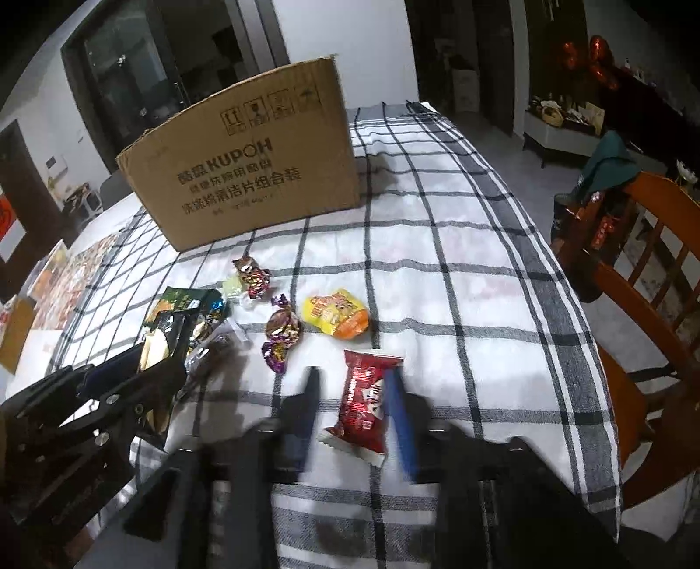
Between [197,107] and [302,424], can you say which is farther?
[197,107]

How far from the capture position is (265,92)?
154 mm

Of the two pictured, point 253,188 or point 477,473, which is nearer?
point 477,473

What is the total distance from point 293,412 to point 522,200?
1764 mm

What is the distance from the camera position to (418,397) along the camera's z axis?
0.311 feet

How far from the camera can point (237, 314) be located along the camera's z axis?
0.674 ft

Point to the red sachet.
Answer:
[365,405]

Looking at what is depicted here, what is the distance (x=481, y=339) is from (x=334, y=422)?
10.2 cm

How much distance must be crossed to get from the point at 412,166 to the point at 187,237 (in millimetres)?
283

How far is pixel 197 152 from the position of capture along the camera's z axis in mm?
186

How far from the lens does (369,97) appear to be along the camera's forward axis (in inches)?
42.42

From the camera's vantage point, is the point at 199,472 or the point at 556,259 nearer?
the point at 199,472

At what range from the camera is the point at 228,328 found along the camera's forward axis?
19.3 cm

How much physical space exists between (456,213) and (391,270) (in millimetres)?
94

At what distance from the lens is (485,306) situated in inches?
6.59

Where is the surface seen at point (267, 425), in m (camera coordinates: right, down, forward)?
(-0.028, 0.040, 0.078)

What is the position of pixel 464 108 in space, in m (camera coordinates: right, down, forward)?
(1.368, -2.383, 2.498)

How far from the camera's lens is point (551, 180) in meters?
1.44
